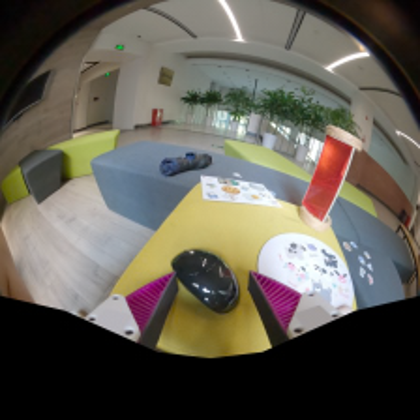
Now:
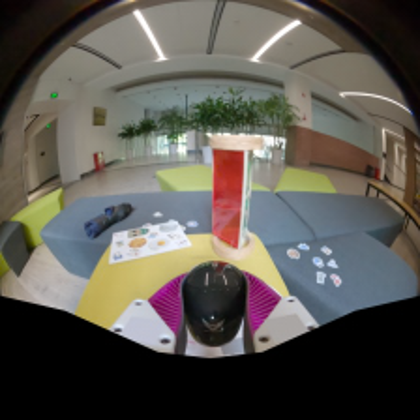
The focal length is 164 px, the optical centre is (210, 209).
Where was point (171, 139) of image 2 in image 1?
[233, 116]
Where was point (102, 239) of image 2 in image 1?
[177, 179]
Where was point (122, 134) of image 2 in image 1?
[186, 98]
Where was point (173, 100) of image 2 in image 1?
[242, 81]
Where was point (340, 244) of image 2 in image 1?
[375, 256]
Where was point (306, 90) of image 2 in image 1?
[370, 115]
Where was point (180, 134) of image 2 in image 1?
[243, 114]
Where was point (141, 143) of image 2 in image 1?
[203, 112]
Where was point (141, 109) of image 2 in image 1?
[208, 81]
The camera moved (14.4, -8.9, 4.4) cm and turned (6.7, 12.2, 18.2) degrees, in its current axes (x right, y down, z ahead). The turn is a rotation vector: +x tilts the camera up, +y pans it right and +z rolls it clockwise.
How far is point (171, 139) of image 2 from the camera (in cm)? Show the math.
In image 1: (233, 116)
Lens distortion: too large to triangulate
Estimated depth ≈ 550.8 cm
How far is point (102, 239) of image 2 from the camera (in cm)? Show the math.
In image 1: (177, 179)
Lens distortion: too large to triangulate
Estimated depth ≈ 49.2 cm
